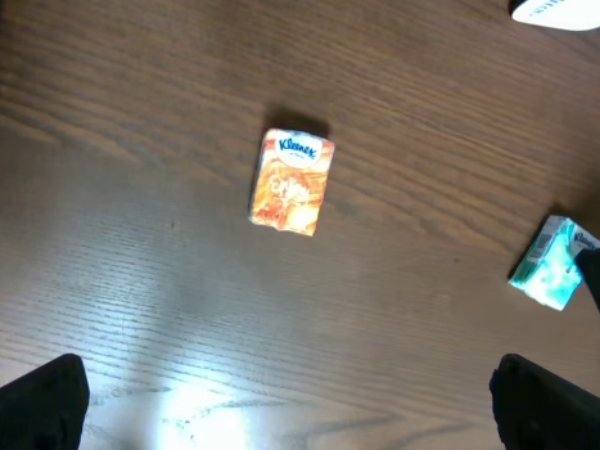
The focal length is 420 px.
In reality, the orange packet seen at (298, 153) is 5 centimeters wide.
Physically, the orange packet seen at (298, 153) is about 8 centimeters in length.
